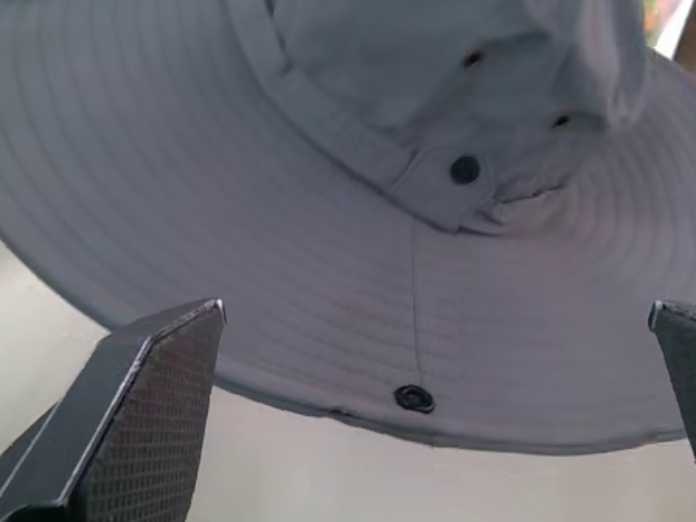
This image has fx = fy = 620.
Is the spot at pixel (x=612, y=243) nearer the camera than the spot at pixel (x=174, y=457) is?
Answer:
No
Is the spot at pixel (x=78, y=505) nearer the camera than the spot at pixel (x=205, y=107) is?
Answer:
Yes
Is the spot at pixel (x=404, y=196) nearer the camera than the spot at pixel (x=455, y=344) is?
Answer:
No
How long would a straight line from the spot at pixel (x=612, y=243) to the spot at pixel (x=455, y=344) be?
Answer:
About 0.079 m
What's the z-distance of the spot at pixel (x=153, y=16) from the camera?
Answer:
About 0.195 m
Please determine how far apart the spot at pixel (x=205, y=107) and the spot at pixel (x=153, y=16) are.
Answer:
About 0.043 m
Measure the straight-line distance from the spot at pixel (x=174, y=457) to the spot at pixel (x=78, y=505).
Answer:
About 0.023 m
